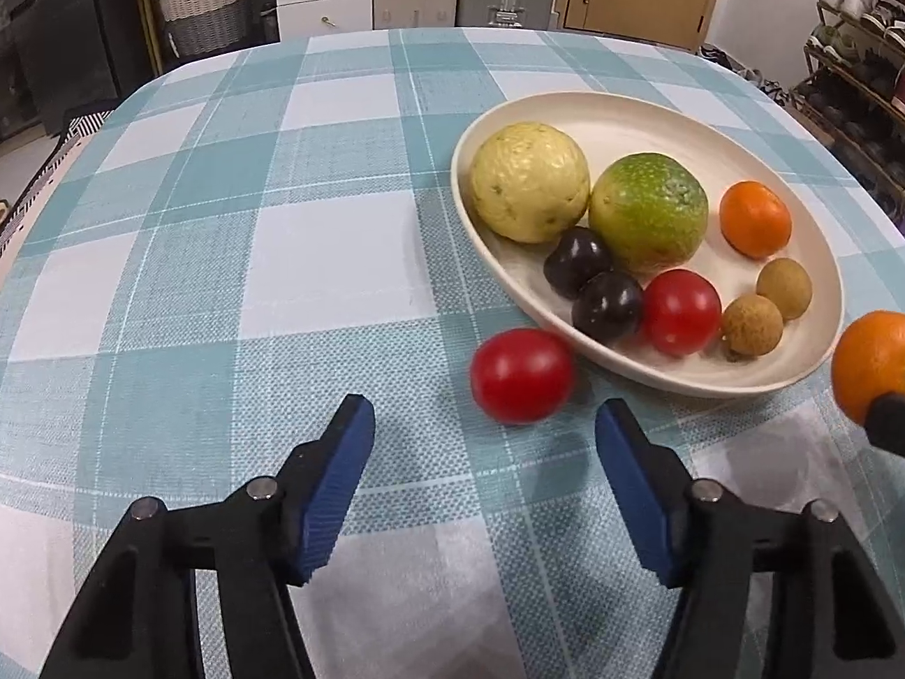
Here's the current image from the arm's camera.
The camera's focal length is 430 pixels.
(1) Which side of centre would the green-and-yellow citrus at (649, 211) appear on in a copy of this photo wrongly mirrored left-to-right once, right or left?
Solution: Left.
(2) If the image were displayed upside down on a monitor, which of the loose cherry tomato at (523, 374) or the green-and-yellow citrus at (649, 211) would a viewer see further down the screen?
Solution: The green-and-yellow citrus.
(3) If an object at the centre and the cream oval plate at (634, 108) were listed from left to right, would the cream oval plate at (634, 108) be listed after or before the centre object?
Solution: After.
